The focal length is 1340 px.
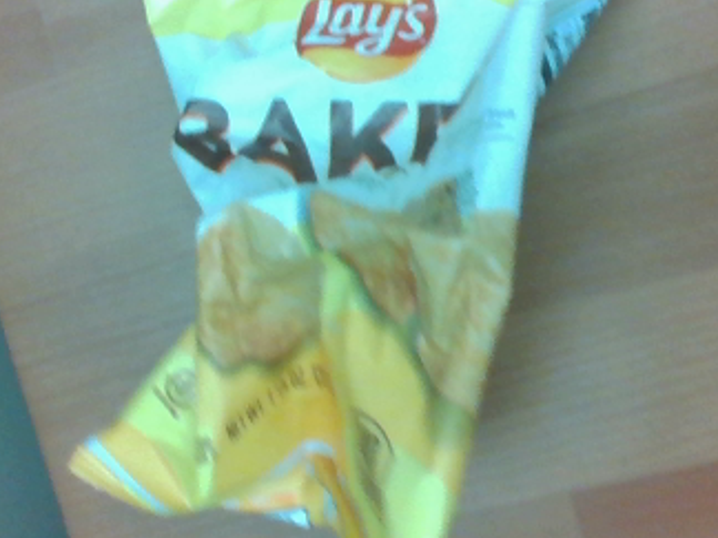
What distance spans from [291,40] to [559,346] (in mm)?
96

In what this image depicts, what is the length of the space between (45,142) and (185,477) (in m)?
0.10

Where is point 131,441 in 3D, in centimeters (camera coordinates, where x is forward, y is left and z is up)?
(29.0, 4.9, -3.7)

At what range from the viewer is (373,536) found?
0.823ft

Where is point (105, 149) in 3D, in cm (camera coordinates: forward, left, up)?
(33.3, 6.3, 3.0)

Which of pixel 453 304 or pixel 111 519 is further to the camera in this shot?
pixel 111 519

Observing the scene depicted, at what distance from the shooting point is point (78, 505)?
0.35 meters

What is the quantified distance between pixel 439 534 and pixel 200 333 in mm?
67

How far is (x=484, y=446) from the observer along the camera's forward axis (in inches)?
12.91

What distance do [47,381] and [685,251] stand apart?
0.16m

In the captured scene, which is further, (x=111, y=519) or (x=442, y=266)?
(x=111, y=519)

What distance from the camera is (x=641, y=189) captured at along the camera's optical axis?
312mm

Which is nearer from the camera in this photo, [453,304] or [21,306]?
[453,304]

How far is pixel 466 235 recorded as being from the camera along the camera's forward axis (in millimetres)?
237

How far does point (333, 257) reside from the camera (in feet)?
0.86

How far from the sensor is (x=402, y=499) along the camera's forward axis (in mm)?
241

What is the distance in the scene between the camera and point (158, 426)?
0.954 feet

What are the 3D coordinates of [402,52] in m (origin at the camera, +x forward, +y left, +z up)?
(0.293, -0.010, 0.048)

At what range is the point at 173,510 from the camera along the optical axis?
0.29 metres

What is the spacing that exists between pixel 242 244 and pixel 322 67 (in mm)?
51
